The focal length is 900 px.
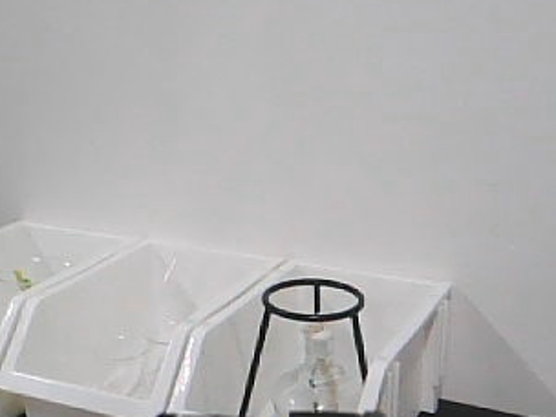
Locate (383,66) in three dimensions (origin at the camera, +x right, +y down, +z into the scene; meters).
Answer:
(0.089, -0.119, 0.767)

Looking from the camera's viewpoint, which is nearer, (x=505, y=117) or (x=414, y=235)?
(x=505, y=117)

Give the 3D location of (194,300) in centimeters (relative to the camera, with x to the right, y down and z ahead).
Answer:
(-8.3, 9.2, 89.5)

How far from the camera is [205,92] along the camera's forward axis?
84.3 cm

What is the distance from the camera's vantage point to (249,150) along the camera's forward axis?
84.1cm

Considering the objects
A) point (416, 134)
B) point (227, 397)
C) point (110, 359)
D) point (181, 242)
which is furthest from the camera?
point (181, 242)

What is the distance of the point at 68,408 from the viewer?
2.339ft

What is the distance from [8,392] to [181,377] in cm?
15.4

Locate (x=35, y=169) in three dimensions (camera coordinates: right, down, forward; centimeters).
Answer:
(-25.5, -4.1, 95.1)

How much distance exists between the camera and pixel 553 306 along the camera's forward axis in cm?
76.0

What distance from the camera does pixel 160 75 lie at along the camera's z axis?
2.818 ft

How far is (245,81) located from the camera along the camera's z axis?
0.823m

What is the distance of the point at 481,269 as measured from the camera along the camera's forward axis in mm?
777

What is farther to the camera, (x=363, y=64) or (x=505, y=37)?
(x=363, y=64)

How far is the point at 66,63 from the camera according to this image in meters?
0.899

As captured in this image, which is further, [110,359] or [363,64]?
[110,359]

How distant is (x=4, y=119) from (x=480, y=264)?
0.512 meters

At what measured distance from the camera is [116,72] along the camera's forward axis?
87.8cm

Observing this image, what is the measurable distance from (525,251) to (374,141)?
0.158 metres

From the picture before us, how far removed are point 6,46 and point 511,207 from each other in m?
0.527

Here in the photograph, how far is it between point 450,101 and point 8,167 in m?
0.483

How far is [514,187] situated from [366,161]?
0.128 metres

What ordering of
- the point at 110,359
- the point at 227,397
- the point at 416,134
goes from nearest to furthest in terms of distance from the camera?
1. the point at 227,397
2. the point at 416,134
3. the point at 110,359
